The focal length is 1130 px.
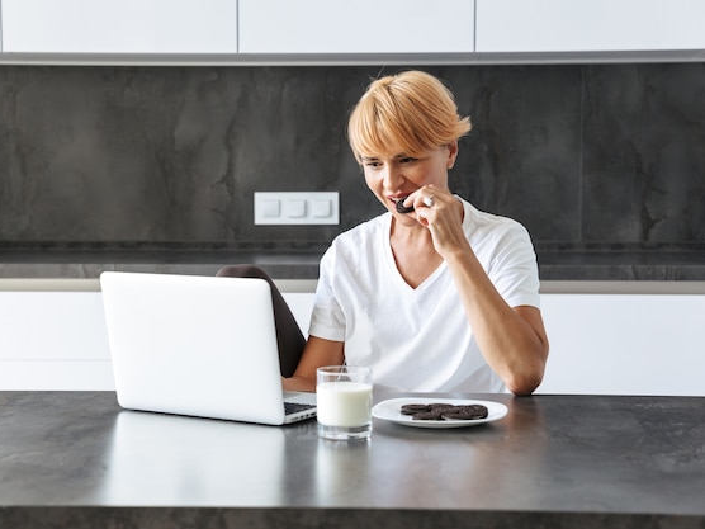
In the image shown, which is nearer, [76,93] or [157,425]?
[157,425]

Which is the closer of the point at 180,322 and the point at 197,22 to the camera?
the point at 180,322

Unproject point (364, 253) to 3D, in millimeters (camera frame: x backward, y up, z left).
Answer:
(-2248, 23, -24)

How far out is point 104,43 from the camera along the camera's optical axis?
3300 millimetres

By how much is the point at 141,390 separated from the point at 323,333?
55 cm

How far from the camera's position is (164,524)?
1199 millimetres

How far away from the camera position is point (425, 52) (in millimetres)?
3274

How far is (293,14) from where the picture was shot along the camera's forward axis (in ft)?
10.7

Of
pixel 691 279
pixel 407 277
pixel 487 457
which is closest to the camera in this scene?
pixel 487 457

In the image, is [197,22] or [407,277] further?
[197,22]

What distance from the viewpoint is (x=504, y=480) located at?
1.30 metres

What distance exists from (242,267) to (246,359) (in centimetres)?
63

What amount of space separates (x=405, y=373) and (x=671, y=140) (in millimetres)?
1848

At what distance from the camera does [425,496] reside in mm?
1231

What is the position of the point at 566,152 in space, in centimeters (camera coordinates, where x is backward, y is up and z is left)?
(-364, 36, -69)

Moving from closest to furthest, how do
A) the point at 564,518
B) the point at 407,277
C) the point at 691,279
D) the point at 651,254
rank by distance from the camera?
the point at 564,518, the point at 407,277, the point at 691,279, the point at 651,254

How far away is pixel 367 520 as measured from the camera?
1185mm

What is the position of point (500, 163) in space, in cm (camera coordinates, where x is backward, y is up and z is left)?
(-366, 33, -48)

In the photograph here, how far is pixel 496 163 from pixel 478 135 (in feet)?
0.35

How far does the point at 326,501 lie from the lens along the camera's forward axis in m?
1.22

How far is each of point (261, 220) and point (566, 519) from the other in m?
2.60

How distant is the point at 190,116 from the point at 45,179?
524 mm

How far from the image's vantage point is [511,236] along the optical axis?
85.5 inches
